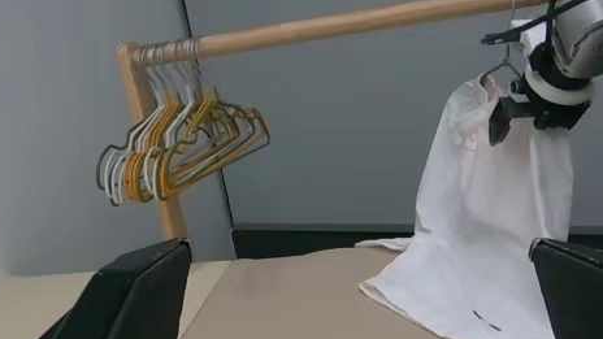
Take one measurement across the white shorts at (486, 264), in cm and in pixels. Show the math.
Physical span ≈ 24.3 cm
Opposite edges: (442, 337), (568, 133)
Span in the image = √((568 − 442)² + (337 − 133)²) = 240 px
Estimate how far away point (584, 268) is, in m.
0.08
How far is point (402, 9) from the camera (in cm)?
62.0
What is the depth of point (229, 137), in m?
0.81
